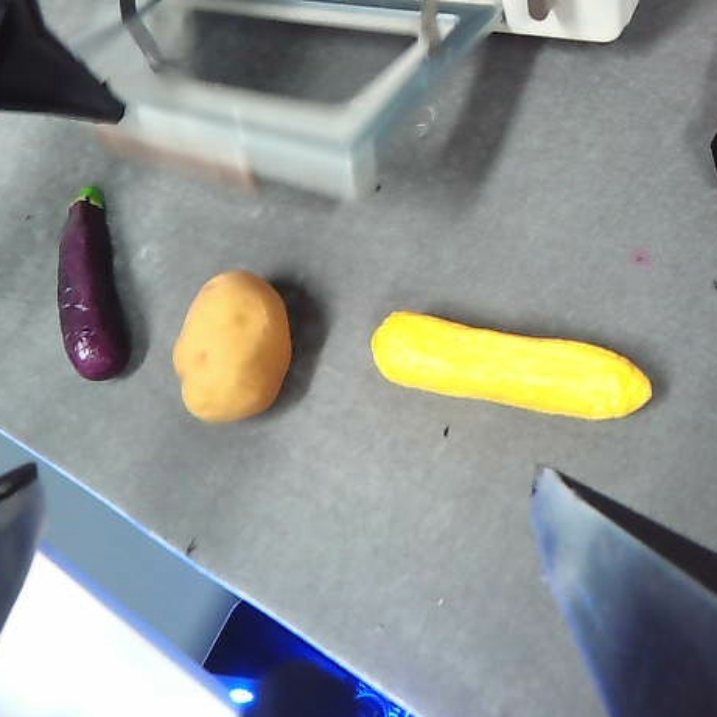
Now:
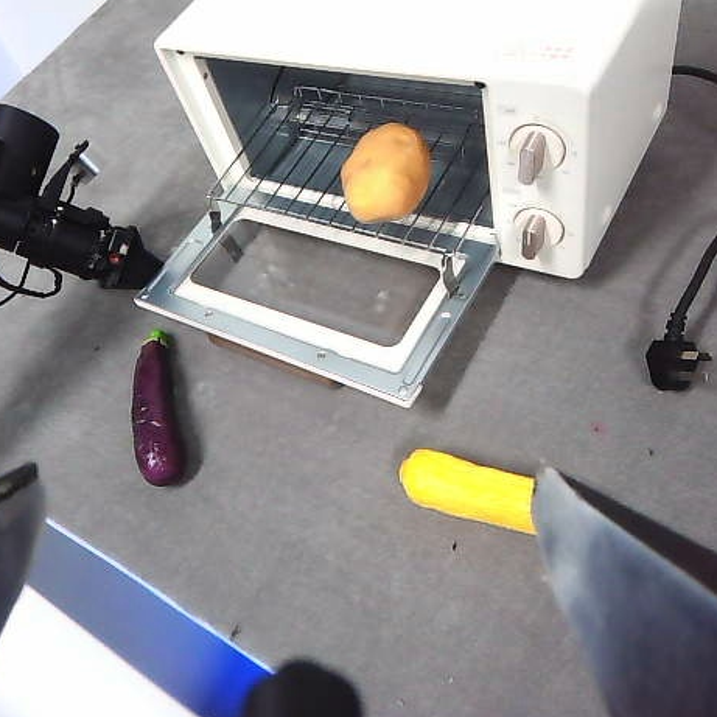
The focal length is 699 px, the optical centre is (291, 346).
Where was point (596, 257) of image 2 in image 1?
[641, 6]
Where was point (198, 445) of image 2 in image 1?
[143, 326]
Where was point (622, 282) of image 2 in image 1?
[684, 39]
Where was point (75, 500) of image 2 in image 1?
[15, 401]
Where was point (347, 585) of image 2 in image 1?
[316, 487]
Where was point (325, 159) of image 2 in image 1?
out of view
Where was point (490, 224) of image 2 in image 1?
out of view
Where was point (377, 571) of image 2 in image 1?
[351, 468]
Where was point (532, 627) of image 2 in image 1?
hidden
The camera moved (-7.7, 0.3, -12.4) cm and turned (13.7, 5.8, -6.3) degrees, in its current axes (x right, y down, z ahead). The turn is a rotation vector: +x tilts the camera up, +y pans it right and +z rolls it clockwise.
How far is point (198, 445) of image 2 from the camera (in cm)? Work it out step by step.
Match in image 1: (143, 326)
Lens distortion: small
Without the rotation = (143, 326) rotated by (-13.7, -5.8, 6.3) degrees = (57, 476)
Parallax in x = 57 - 198 = -141 px
Pixels from centre = 57 - 291 = -234 px
Depth = (focal length × move right - pixels from centre × move ahead) / parallax = (699 × (-7.7) - (-234) × (-12.4)) / (-141) = (-5382.3 - 2901.6) / (-141) = -8283.9 / (-141) = 58.8 cm
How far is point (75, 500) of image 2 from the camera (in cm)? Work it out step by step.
Match in image 1: (15, 401)
Lens distortion: small
Without the rotation = (15, 401) rotated by (-13.7, -5.8, 6.3) degrees = (-100, 544)
Parallax in x = -100 - 75 = -175 px
Pixels from centre = -100 - 291 = -391 px
Depth = (focal length × move right - pixels from centre × move ahead) / parallax = (699 × (-7.7) - (-391) × (-12.4)) / (-175) = (-5382.3 - 4848.4) / (-175) = -10230.7 / (-175) = 58.5 cm
